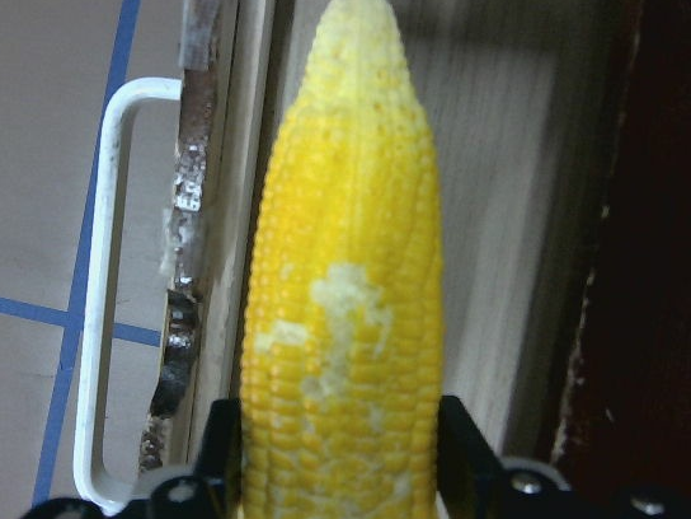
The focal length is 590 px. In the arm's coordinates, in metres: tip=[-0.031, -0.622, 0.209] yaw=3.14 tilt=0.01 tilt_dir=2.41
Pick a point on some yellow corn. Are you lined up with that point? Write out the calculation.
Yellow corn: pixel (342, 352)
Spot straight below the gripper: (333, 429)
Offset right in the picture ≈ 0.000 m
Offset up in the picture ≈ 0.030 m
Picture right, in the arm's axes = (cos(yaw), sin(yaw)) = (cos(3.14), sin(3.14)) = (-1.000, 0.002)
Picture up, in the arm's axes = (-sin(yaw), cos(yaw)) = (-0.002, -1.000)
Move = offset right · picture right + offset up · picture up = 0.000 · (-1.000, 0.002) + 0.030 · (-0.002, -1.000) = (0.000, -0.030) m
New position = tip + move = (-0.031, -0.622) + (0.000, -0.030) = (-0.031, -0.652) m
Distance to move = √(0.000² + (-0.030)²) = 0.030 m
Lined up (within 0.02 m)? 0.030 ≥ 0.02, so no
